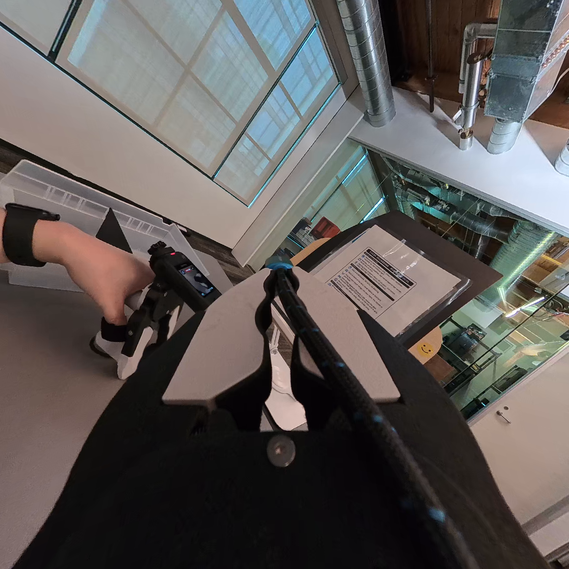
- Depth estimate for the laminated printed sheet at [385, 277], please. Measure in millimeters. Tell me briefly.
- The camera is 482 mm from the laminated printed sheet at [385, 277].
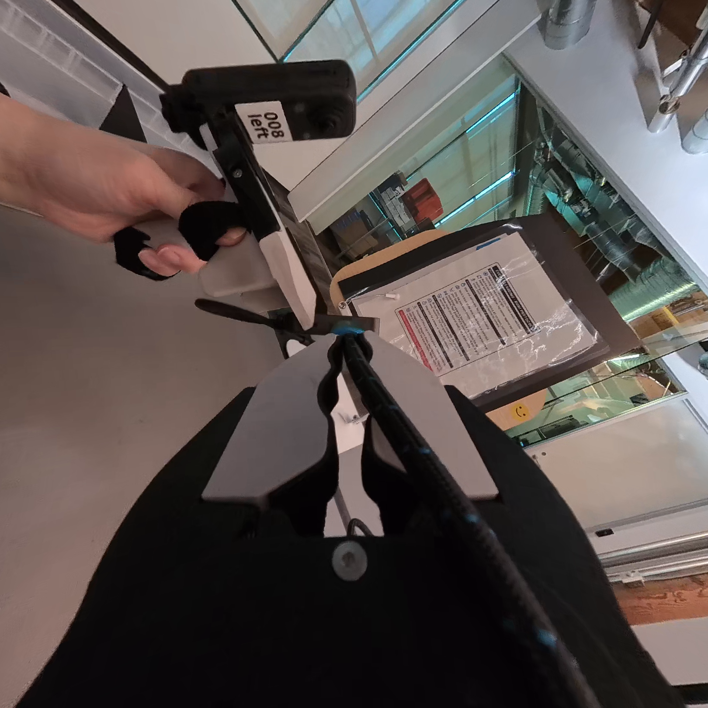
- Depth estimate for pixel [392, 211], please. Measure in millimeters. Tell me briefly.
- The camera is 3467 mm from pixel [392, 211].
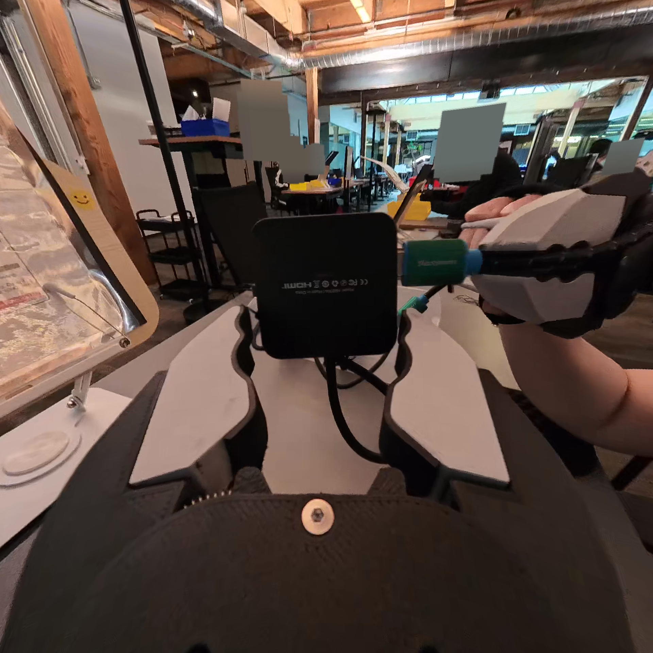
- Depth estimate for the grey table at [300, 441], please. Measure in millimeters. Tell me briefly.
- The camera is 373 mm from the grey table at [300, 441].
